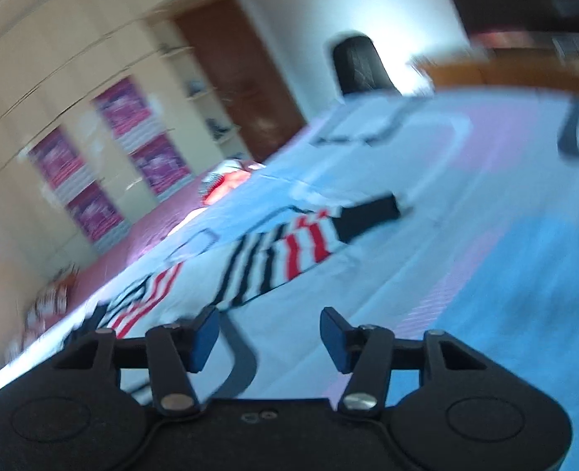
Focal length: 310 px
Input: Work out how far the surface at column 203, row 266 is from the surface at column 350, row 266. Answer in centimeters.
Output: Straight line: 26.3cm.
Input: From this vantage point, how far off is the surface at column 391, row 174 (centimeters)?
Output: Looks like 44.7cm.
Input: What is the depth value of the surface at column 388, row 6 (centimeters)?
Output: Its depth is about 177.1cm.
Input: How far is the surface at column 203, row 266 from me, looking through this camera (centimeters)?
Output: Maybe 49.9cm.
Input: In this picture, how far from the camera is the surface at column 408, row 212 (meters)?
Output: About 0.362m.
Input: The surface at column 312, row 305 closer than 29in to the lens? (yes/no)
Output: yes
